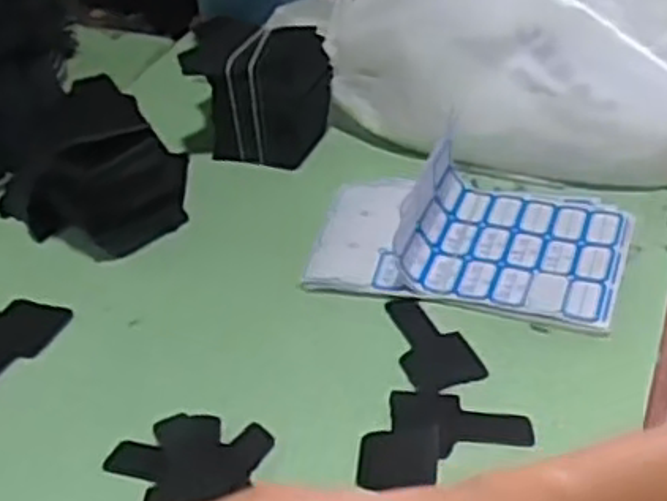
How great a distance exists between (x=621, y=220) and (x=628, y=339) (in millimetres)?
115

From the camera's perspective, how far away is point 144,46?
94.7 cm

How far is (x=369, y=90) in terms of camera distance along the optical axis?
760 mm

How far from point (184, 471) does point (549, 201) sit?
327 mm

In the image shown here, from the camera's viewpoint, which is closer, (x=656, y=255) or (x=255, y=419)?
(x=255, y=419)

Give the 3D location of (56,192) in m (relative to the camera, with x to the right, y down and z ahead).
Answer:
(-0.198, -0.043, 0.687)

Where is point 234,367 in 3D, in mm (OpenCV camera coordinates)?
(-60, 73, 595)

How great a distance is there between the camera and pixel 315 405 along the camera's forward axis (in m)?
0.571

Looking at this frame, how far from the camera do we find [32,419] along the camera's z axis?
591 mm

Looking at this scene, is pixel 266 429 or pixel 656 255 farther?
pixel 656 255

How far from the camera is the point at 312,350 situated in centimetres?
60.2

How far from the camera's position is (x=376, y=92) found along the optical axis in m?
0.756

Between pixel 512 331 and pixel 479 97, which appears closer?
pixel 512 331

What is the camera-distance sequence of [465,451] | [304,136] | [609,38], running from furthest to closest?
[304,136] > [609,38] > [465,451]

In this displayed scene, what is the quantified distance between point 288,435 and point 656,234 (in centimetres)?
30.1

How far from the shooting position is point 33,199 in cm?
71.0

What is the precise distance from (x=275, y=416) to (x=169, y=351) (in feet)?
0.297

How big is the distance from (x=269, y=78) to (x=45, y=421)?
0.288 m

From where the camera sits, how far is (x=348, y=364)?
0.591m

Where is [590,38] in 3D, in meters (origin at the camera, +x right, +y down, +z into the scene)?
(0.191, -0.157, 0.661)

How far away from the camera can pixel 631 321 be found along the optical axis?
23.26 inches

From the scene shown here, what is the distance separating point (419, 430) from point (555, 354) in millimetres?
104

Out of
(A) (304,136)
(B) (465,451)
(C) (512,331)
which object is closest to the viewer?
(B) (465,451)
